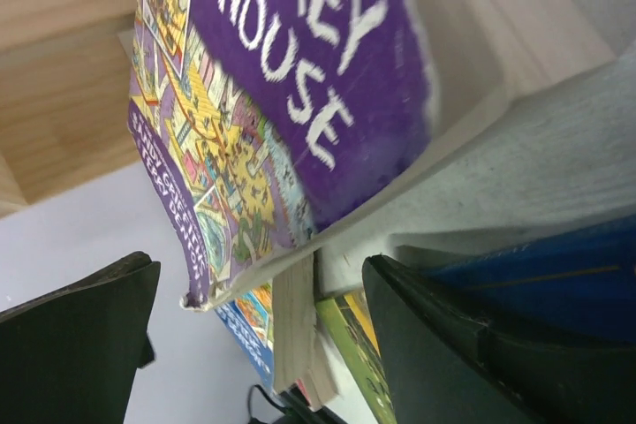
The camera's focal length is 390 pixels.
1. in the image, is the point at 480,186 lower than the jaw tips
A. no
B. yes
A. no
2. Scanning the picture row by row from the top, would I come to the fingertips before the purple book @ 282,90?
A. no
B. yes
A. no
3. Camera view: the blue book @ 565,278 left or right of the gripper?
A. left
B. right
B. right
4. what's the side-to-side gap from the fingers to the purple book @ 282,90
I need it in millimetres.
Right by 7 mm.
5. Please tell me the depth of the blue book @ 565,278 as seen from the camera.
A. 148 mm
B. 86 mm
B. 86 mm
